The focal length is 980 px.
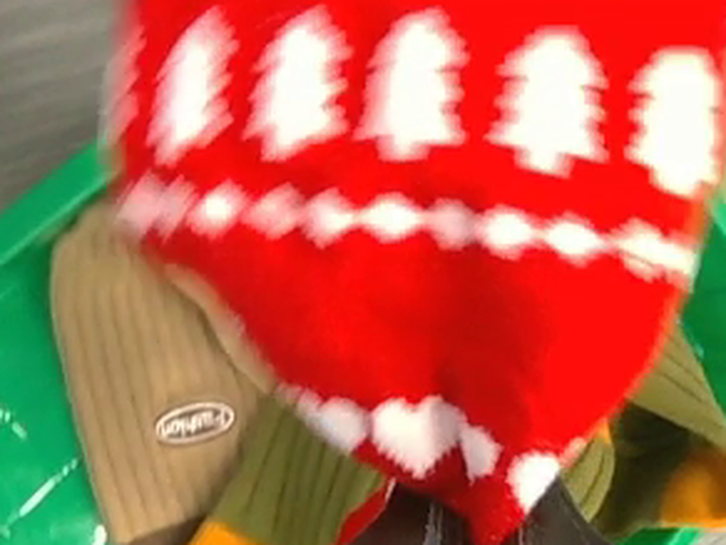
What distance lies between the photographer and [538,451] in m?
0.098

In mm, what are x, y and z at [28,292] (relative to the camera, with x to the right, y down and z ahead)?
(-108, 7, 339)

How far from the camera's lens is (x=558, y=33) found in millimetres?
95

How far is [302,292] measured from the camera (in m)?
0.106

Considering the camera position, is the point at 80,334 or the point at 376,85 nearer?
the point at 376,85

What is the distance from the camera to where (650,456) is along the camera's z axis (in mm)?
370

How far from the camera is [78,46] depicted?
35.7cm

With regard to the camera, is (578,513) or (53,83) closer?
(578,513)

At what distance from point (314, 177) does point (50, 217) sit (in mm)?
200

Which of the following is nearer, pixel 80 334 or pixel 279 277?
pixel 279 277

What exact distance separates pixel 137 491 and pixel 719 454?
20.9cm

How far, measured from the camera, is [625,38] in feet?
0.310

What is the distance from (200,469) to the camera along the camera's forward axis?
346 millimetres

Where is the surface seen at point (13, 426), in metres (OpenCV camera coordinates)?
(-0.113, 0.051, 0.335)

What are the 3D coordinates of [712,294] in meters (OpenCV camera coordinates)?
(0.148, 0.009, 0.400)

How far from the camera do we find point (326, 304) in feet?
0.346

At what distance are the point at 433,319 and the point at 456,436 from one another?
1.3cm

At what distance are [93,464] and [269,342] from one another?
24.6 centimetres

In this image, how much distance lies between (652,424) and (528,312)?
0.300 metres

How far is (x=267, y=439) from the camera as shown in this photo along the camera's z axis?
0.343m

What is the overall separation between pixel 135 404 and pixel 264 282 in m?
0.246
